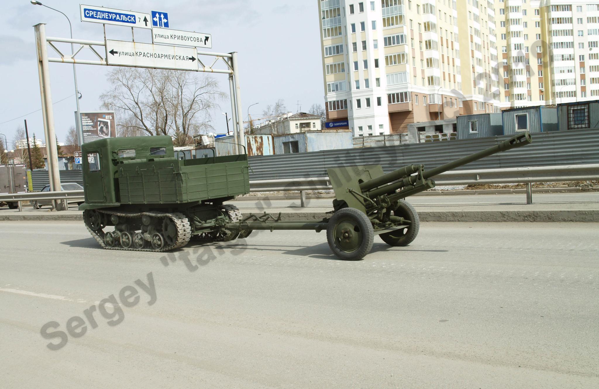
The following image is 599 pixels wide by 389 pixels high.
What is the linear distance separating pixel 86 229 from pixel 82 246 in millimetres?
3860

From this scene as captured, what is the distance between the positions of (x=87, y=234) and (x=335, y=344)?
11590 millimetres

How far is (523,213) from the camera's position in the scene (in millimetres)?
11031

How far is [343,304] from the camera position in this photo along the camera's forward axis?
6.15m

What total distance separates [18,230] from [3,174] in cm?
2242

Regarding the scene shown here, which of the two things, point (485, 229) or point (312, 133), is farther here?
point (312, 133)

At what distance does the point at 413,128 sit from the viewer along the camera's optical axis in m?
48.8

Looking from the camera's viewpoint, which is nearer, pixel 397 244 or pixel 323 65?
pixel 397 244

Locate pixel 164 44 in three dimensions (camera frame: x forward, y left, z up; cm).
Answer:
(2195, 554, 614)

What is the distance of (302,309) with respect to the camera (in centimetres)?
609

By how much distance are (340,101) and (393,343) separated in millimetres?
73968

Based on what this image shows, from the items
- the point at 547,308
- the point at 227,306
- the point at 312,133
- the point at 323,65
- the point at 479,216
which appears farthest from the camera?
the point at 323,65

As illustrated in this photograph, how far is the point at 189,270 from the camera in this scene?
28.6 feet

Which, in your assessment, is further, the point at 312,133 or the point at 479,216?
the point at 312,133

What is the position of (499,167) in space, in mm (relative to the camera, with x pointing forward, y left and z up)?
(23734, -8865, 1211)

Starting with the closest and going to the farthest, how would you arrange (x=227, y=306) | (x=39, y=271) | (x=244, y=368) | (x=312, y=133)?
1. (x=244, y=368)
2. (x=227, y=306)
3. (x=39, y=271)
4. (x=312, y=133)

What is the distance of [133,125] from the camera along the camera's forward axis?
6222 cm

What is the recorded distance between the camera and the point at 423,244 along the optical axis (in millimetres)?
9391

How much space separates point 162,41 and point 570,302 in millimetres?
19688

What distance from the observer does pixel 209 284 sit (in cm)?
768

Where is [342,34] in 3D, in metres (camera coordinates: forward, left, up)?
(75.81, -6.02, 22.57)

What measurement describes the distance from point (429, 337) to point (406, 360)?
54 cm

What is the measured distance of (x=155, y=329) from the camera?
227 inches
